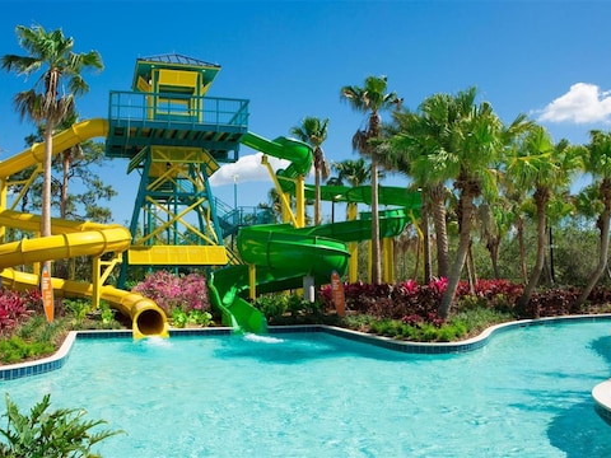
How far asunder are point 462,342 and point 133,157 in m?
16.8

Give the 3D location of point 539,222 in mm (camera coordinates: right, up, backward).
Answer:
(7805, 234, -20719)

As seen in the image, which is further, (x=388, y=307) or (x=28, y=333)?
(x=388, y=307)

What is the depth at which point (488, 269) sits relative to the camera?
45.3m

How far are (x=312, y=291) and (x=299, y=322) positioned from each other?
1559mm

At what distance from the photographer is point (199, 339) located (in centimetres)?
1749

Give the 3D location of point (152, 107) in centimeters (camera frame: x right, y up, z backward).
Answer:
(-580, 460, -2267)

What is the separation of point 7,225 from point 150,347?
9.81m

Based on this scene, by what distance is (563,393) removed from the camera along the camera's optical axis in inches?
395

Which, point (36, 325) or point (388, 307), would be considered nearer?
point (36, 325)

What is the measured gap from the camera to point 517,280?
3964 centimetres

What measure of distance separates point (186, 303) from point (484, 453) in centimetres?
1410

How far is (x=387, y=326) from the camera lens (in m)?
16.0

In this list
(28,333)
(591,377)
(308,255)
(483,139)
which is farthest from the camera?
(308,255)

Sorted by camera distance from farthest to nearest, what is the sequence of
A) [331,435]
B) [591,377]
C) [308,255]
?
[308,255], [591,377], [331,435]

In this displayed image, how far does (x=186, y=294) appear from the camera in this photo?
793 inches

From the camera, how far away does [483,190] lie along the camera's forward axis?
1713 cm

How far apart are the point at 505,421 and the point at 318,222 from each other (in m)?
20.6

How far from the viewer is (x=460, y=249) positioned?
55.1 feet

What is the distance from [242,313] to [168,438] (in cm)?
1122

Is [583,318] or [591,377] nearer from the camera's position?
[591,377]

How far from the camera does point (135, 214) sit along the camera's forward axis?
77.6 ft

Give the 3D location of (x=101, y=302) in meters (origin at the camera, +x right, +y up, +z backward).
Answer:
(-6.85, -2.46, -20.02)
